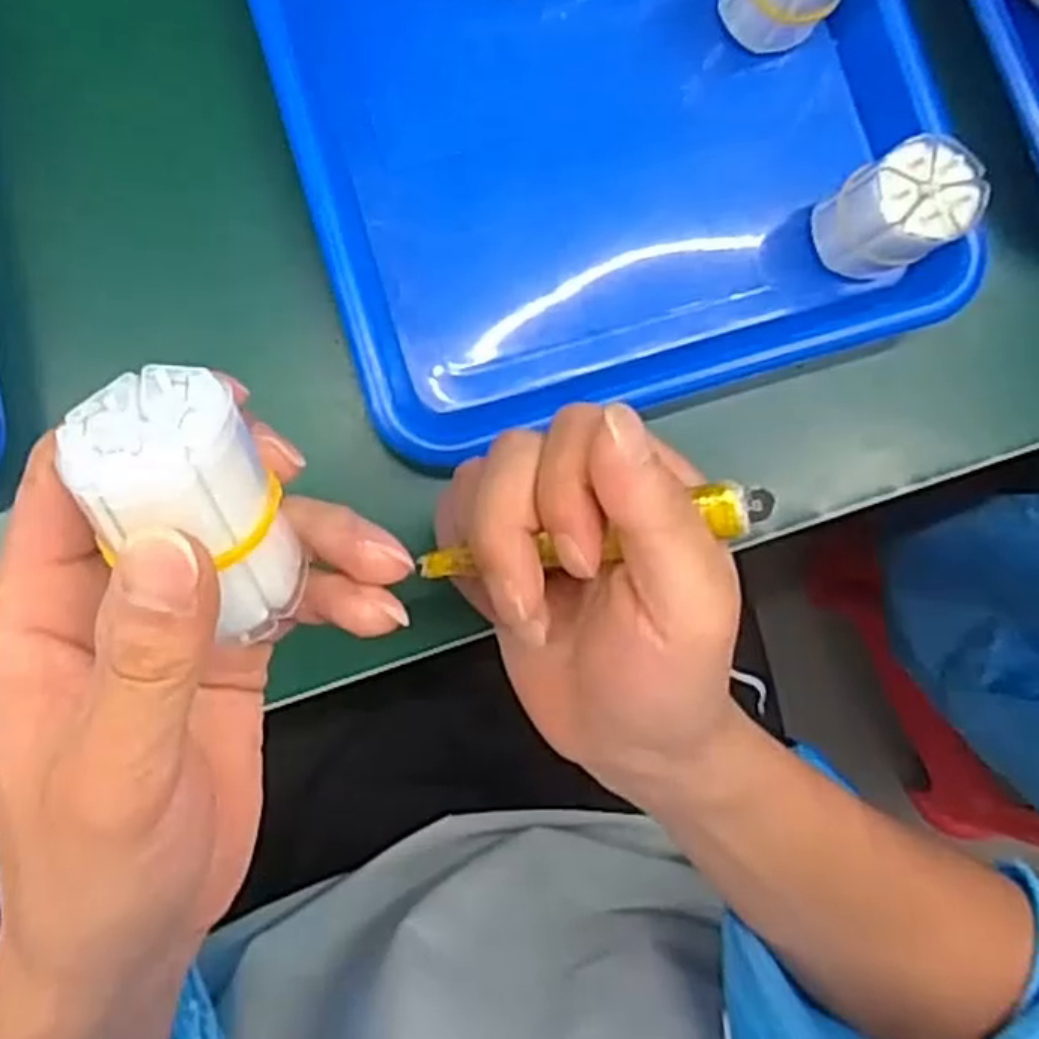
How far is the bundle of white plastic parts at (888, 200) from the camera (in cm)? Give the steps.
Endpoints: (816, 255), (981, 164)
Real size ≈ 7.1 cm
Size in pixels = sqrt((981 - 816)^2 + (255 - 164)^2) = 188 px
Focal length ≈ 1000 px
Depth = focal length * real size / size in pixels = 1000 * 7.1 / 188 = 37.8 cm
